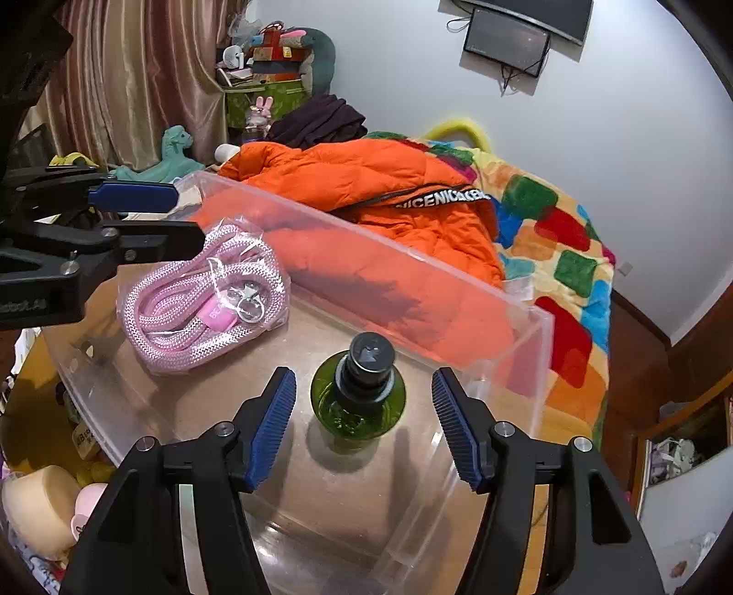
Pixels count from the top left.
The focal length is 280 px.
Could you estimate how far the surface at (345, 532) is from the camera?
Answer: 117 mm
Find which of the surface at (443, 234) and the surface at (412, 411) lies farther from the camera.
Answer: the surface at (443, 234)
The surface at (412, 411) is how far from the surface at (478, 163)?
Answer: 851 mm
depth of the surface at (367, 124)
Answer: 1514 mm
